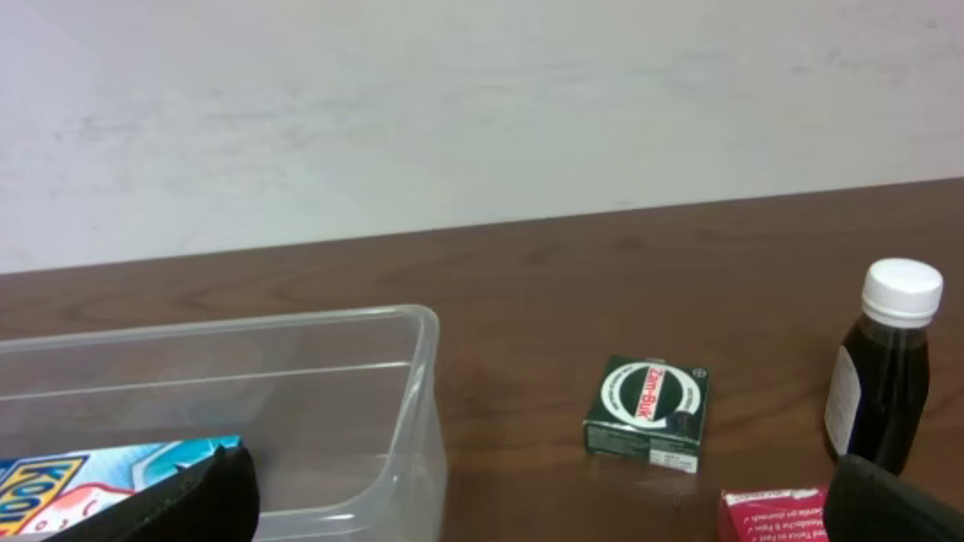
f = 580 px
Suppose the white cap at column 902, row 291 was the goal and the gripper had been traveling to the left as the camera sees it. Has it stopped short or overshot? -> Overshot.
Sliding the white cap at column 902, row 291 straight sideways out of the frame, which way is the shorter trip, left or right? -> Right.
